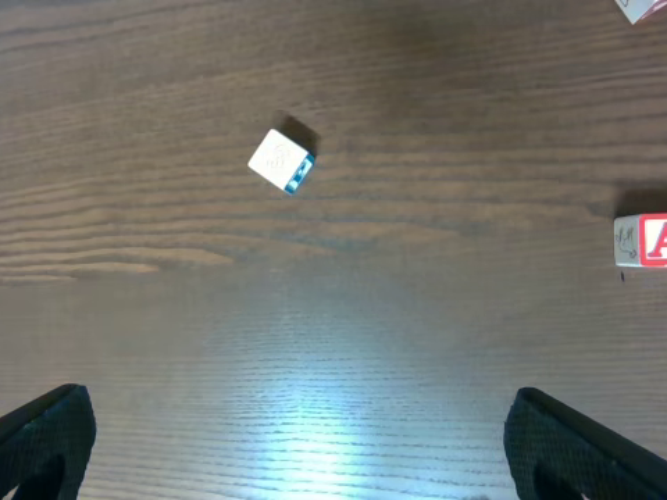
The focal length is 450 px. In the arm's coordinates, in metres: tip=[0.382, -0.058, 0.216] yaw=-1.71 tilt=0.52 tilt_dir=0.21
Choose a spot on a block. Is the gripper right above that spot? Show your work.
Block: pixel (281, 161)
Going straight down, the gripper lands at: (355, 309)
Offset right in the image ≈ -0.047 m
Offset up in the image ≈ 0.098 m
Image right, in the arm's axes = (cos(yaw), sin(yaw)) = (cos(-1.71), sin(-1.71)) = (-0.139, -0.990)
Image up, in the arm's axes = (-sin(yaw), cos(yaw)) = (0.990, -0.139)
Move = offset right * image right + offset up * image up = -0.047 * (-0.139, -0.990) + 0.098 * (0.990, -0.139) = (0.104, 0.033) m
Target = tip + move = (0.382, -0.058) + (0.104, 0.033) = (0.486, -0.025) m
Length of the move = sqrt(0.104^2 + 0.033^2) = 0.109 m
Lined up (within 0.02 m)? 0.109 >= 0.02, so no
